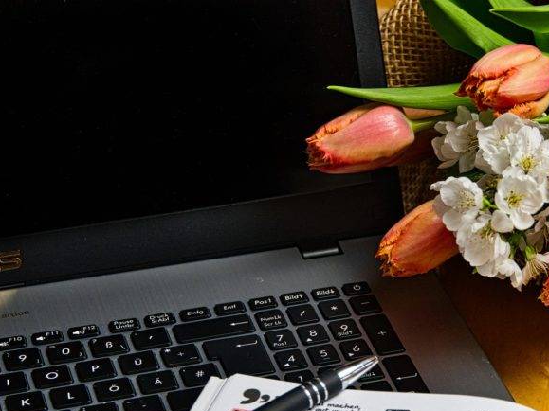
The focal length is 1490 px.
What's the physical length of the black keyboard key at column 213, row 328? (Unit: millimeters) Leave out the unit.
Answer: 38
